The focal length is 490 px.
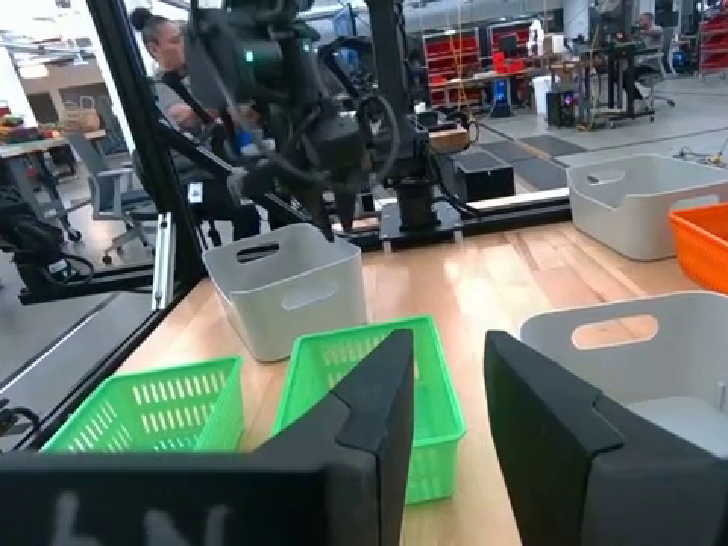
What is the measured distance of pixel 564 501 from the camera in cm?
6.5

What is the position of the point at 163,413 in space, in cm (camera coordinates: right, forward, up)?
(-15.9, 40.6, -11.2)

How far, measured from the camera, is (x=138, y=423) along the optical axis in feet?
1.330

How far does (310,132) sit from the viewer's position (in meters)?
0.454

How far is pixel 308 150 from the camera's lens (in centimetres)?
46.0

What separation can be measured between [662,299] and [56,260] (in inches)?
33.85

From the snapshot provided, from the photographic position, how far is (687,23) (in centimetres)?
416.3

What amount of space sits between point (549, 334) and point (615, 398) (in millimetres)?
72

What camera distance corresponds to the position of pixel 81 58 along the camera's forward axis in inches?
149.62

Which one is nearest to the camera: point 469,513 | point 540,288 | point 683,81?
point 469,513

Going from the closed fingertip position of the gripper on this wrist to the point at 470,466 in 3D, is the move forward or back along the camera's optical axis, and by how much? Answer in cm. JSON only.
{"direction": "forward", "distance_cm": 20.5}

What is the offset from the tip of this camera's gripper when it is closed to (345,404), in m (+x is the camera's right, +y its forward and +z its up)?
(-0.023, -0.038, 0.000)

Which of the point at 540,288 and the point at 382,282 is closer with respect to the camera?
the point at 540,288

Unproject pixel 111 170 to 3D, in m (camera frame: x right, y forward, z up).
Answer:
(-1.804, 3.674, 0.737)

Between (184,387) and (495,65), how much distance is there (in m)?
4.588

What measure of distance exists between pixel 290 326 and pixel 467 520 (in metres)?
0.262

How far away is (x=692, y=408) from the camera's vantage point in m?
0.317

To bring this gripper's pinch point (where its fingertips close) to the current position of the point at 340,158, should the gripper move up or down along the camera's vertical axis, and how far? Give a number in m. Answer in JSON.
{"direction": "up", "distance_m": 0.125}

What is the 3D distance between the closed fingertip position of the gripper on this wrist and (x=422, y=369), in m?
0.303

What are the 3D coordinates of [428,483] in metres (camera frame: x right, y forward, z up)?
(0.038, 0.287, -0.124)

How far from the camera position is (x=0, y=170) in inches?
29.97

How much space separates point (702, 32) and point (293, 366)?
544.2 centimetres

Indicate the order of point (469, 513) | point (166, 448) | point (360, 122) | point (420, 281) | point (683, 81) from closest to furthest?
1. point (469, 513)
2. point (166, 448)
3. point (360, 122)
4. point (420, 281)
5. point (683, 81)

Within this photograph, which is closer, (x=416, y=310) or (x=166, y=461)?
(x=166, y=461)

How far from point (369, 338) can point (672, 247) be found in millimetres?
372

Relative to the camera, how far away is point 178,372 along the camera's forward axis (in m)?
0.400
